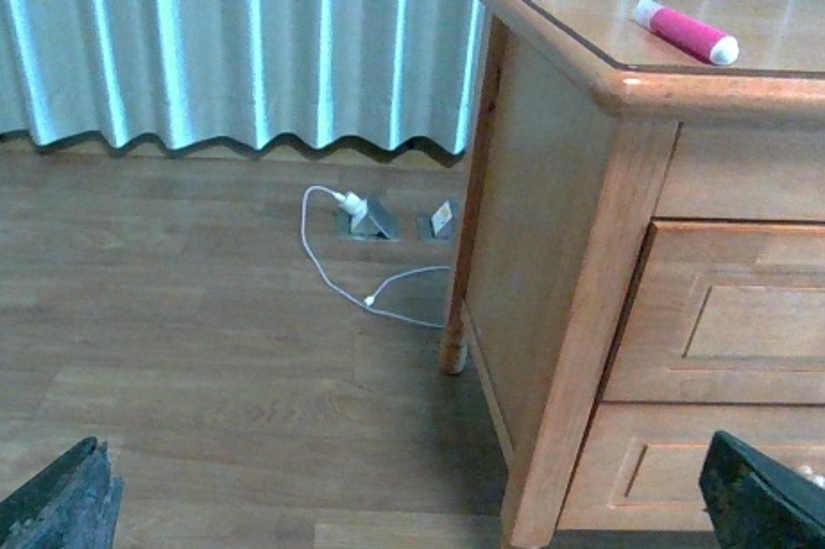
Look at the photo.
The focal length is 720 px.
To line the hand up with the marker near 695,36, how far left or right, and how far up or down, in cm? Answer in a sentence.
I'd say 20.9 centimeters right and 0.7 centimeters up.
Please estimate how far the marker near 695,36 lies ahead of the gripper tips along its pointing axis. Use cm. Tell me briefly.
37.4 centimeters in the pointing direction.
